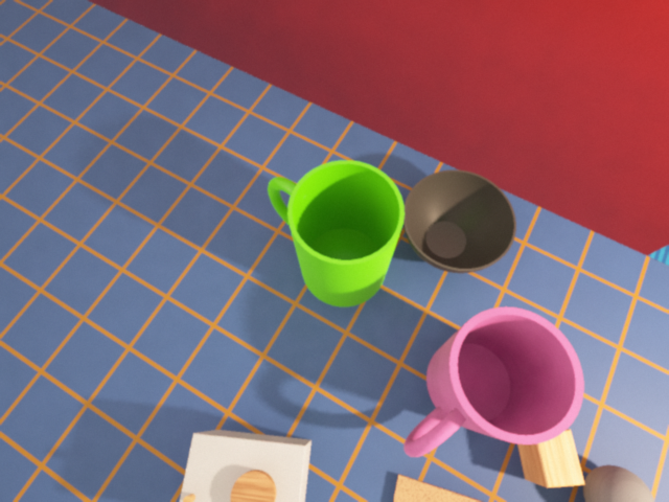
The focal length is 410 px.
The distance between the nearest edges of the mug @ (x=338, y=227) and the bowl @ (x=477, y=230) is 14 millimeters.
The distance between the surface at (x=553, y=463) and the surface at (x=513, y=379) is 64 millimeters.
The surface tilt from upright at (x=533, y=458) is 0°.
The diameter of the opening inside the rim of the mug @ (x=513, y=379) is 72 millimeters.
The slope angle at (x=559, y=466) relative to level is 0°.
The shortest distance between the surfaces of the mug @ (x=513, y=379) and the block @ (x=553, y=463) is 11 millimeters.
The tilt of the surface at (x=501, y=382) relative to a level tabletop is 0°.
